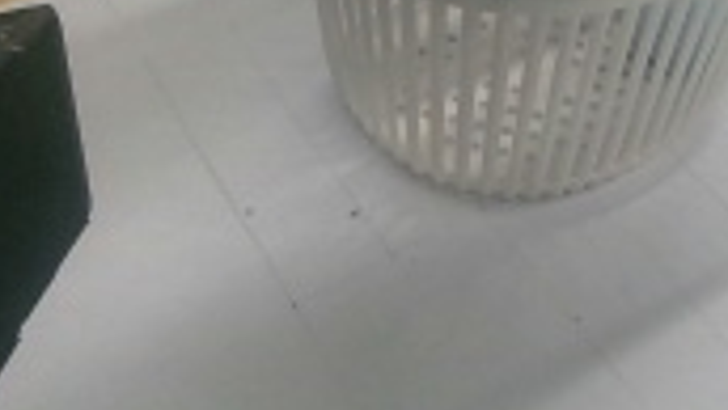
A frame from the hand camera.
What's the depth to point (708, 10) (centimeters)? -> 20.7 cm
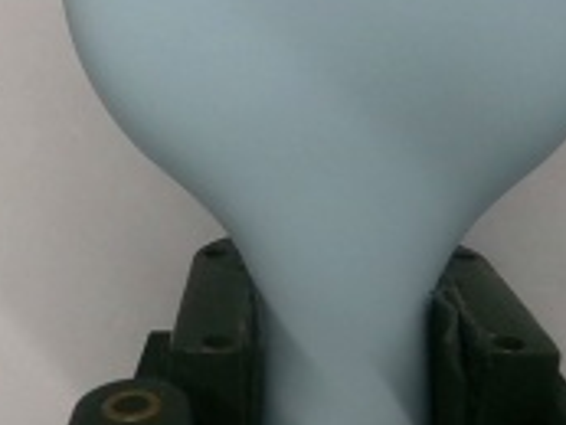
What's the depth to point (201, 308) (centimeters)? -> 8.6 cm
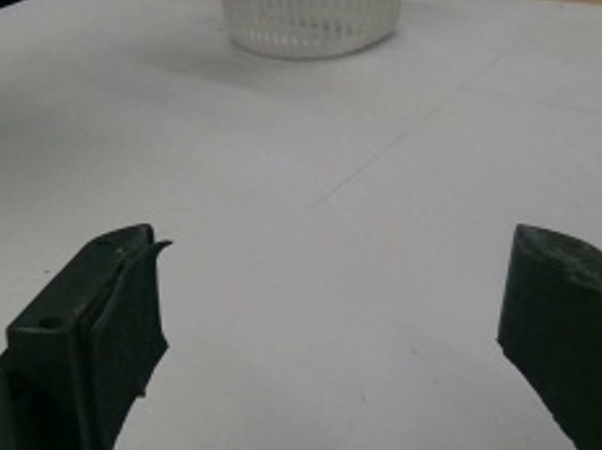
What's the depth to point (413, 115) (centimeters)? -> 29.4 cm
